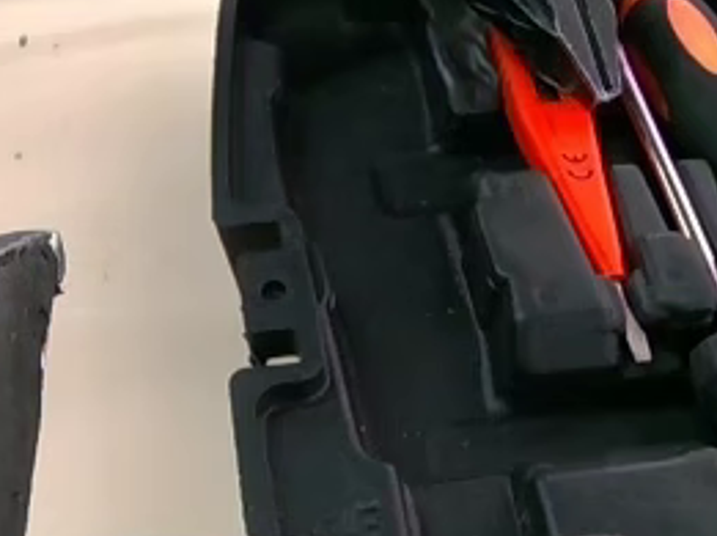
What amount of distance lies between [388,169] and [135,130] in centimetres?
6.7

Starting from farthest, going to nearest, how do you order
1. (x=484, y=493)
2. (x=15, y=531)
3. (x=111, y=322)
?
(x=111, y=322) > (x=484, y=493) > (x=15, y=531)

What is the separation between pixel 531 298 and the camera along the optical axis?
0.21m

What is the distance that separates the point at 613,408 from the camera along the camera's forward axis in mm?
212

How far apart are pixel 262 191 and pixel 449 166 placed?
0.06 m

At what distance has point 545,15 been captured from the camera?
243mm

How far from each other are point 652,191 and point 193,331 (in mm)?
104

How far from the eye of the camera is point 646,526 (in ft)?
0.60

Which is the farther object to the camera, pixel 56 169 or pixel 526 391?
pixel 56 169

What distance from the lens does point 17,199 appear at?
0.855ft

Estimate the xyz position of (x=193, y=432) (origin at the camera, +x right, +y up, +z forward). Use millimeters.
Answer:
(-33, -33, 219)

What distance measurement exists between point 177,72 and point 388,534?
15.6 centimetres

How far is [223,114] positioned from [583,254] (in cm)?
8.1

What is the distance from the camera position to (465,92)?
256 mm

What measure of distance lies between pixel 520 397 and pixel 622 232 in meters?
0.04

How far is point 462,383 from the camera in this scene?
22.0 cm

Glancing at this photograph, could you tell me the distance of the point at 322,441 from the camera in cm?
19.0

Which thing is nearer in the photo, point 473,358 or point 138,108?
point 473,358

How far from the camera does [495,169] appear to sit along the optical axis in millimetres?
260

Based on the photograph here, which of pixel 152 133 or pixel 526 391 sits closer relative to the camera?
pixel 526 391

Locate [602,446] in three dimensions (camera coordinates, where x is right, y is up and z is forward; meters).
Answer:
(0.046, -0.033, 0.205)

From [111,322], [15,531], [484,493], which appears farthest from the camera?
[111,322]

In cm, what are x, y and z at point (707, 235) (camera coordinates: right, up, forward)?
(7.3, 0.7, 22.8)
